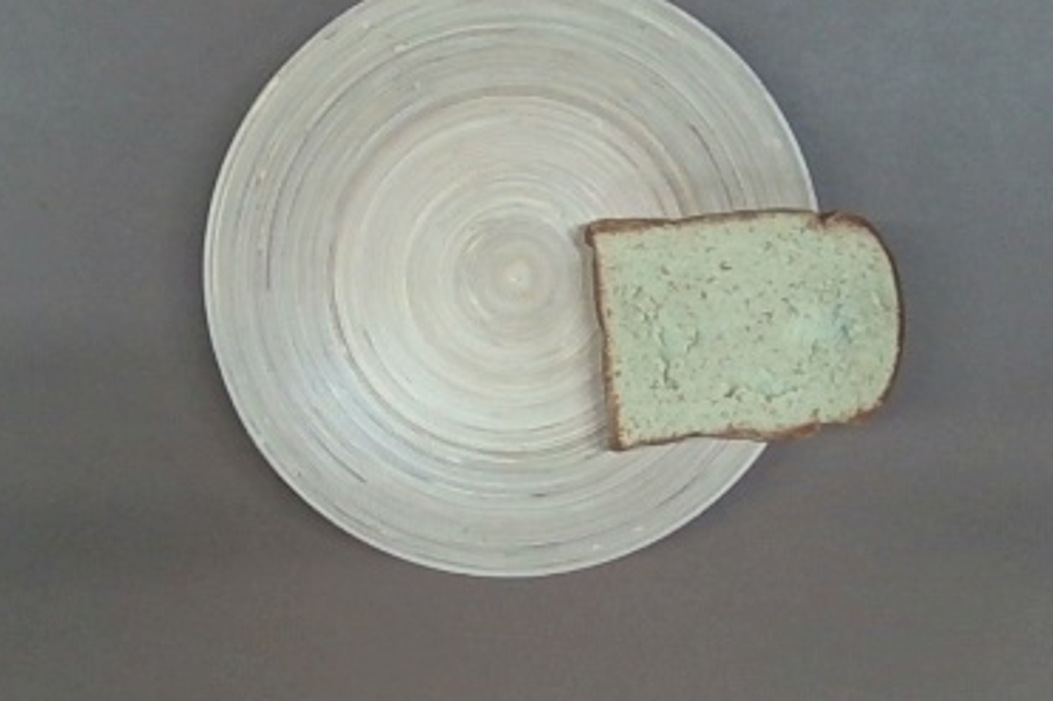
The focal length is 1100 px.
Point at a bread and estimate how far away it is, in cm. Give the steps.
Position in the image: (753, 324)
Opposite edges: (604, 335), (901, 315)
Size in pixels = sqrt((901 - 604)**2 + (335 - 315)**2) = 298 px
Actual size ~ 13.9 cm
Depth = focal length * actual size / size in pixels = 1100 * 13.9 / 298 = 51.3 cm
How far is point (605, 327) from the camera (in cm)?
54.8
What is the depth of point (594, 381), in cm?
57.4
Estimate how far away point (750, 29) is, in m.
0.55
